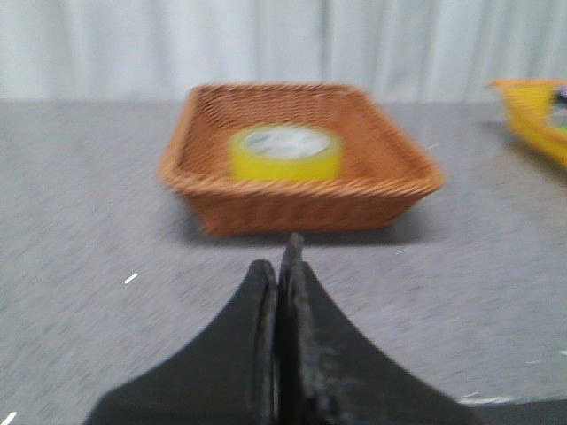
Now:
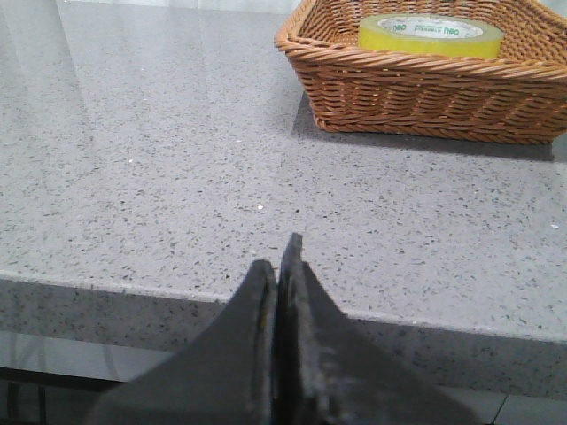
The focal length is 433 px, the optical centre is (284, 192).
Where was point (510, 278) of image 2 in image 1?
hidden
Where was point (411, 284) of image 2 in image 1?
hidden
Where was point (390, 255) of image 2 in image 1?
hidden
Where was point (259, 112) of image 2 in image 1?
[153, 221]
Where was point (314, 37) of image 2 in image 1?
[198, 145]
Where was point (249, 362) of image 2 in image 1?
on the gripper
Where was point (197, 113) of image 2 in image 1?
[95, 230]
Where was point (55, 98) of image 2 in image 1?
out of view
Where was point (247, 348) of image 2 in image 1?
on the gripper
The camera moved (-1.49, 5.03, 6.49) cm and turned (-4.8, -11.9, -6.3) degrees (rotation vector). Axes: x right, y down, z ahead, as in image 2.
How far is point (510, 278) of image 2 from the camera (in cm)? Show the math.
Match in image 1: hidden, so can't triangulate
Estimated depth ≈ 20.1 cm
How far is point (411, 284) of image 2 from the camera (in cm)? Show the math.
Match in image 1: hidden, so can't triangulate
Estimated depth ≈ 19.5 cm
